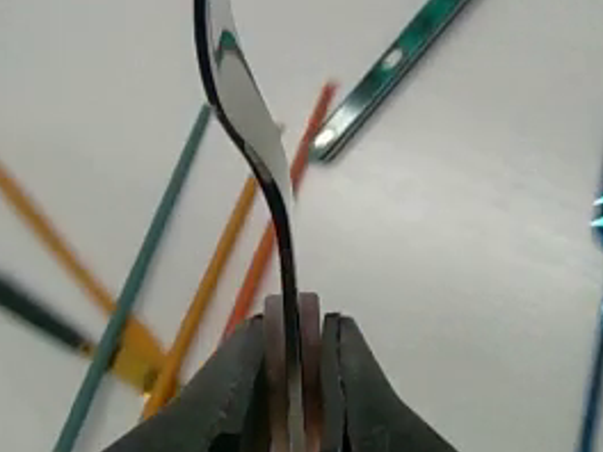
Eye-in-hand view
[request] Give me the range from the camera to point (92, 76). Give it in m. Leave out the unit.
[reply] 0.468
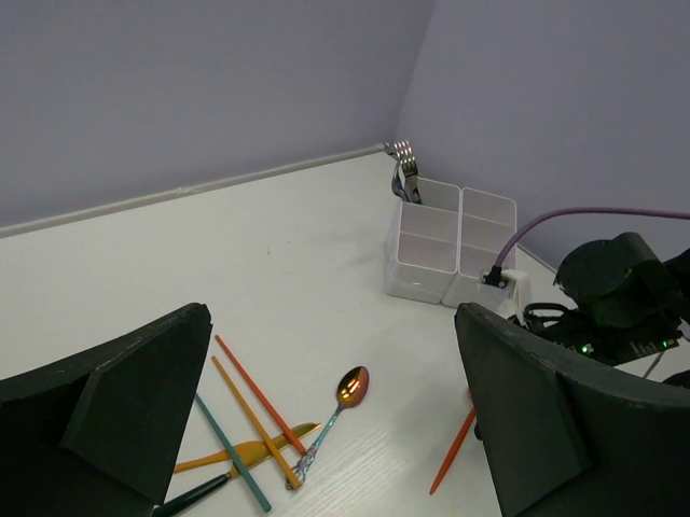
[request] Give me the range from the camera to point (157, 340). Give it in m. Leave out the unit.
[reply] 0.112
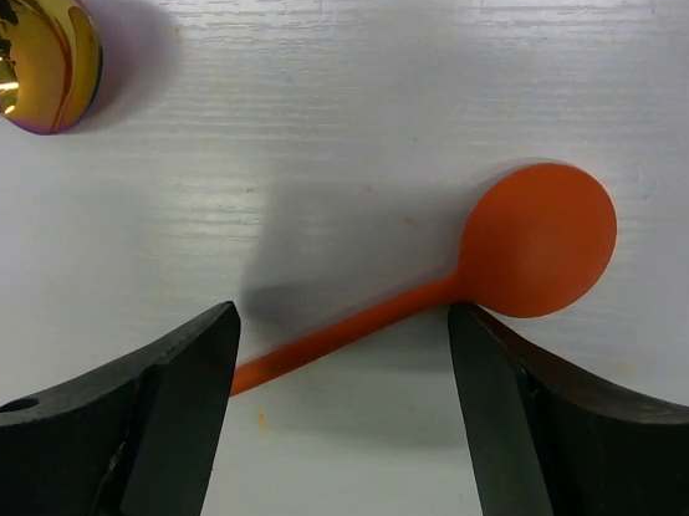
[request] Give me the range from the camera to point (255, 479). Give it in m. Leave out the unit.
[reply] 0.186
